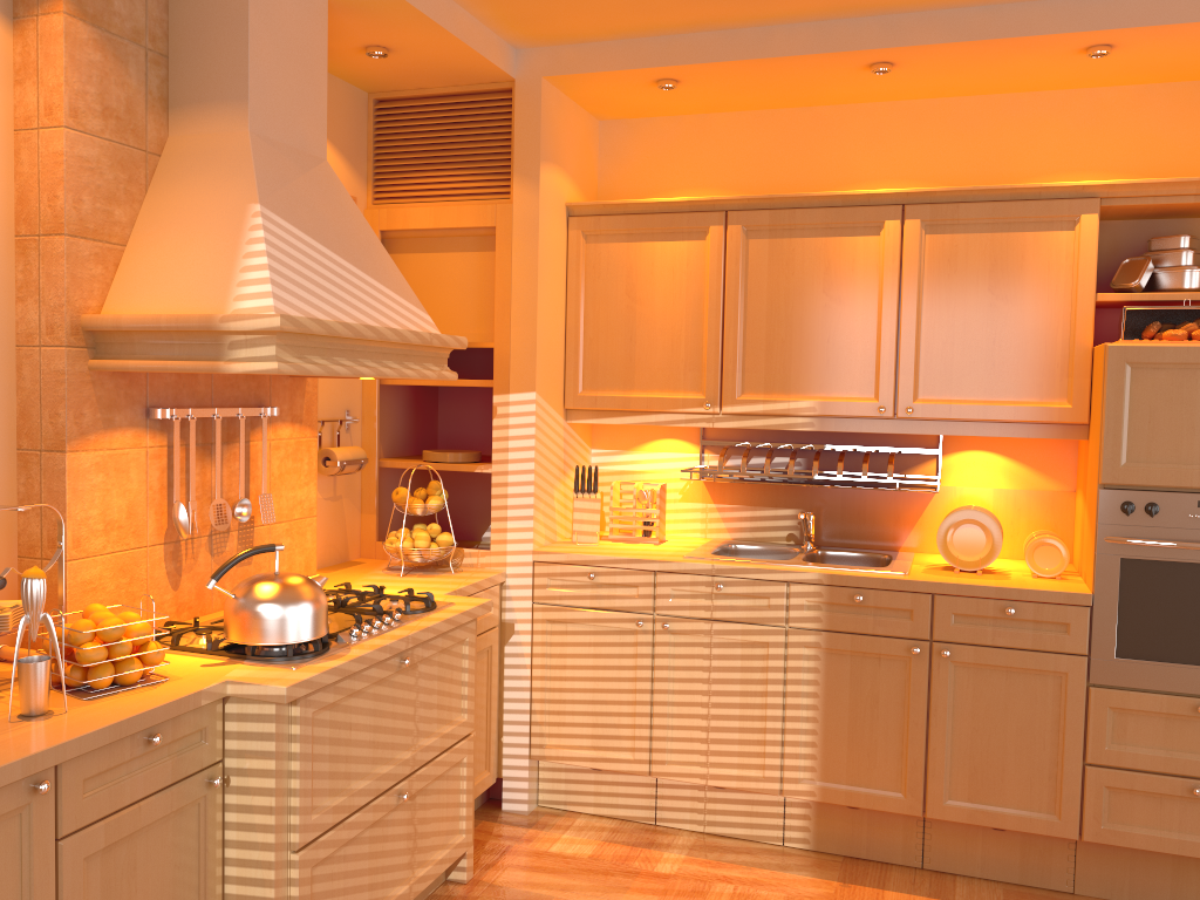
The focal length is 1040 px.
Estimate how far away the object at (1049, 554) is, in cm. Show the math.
Endpoints: (1046, 532), (1046, 577)
Real span ≈ 14.5 cm
Span in pixels = 577 − 532 = 45 px
Distance from the camera = focal length × real span / span in pixels = 1040 × 14.5 / 45 = 335.1 cm
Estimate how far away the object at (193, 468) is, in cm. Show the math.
Endpoints: (191, 416), (194, 535)
Real span ≈ 31.5 cm
Span in pixels = √((194 − 191)² + (535 − 416)²) = 119 px
Distance from the camera = focal length × real span / span in pixels = 1040 × 31.5 / 119 = 275.3 cm
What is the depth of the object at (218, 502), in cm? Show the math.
Endpoints: (220, 416), (220, 532)
Real span ≈ 31.6 cm
Span in pixels = 532 − 416 = 116 px
Distance from the camera = focal length × real span / span in pixels = 1040 × 31.6 / 116 = 283.3 cm
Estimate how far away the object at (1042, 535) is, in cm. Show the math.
Endpoints: (1023, 545), (1066, 547)
Real span ≈ 14.4 cm
Span in pixels = √((1066 − 1023)² + (547 − 545)²) = 43 px
Distance from the camera = focal length × real span / span in pixels = 1040 × 14.4 / 43 = 348.3 cm
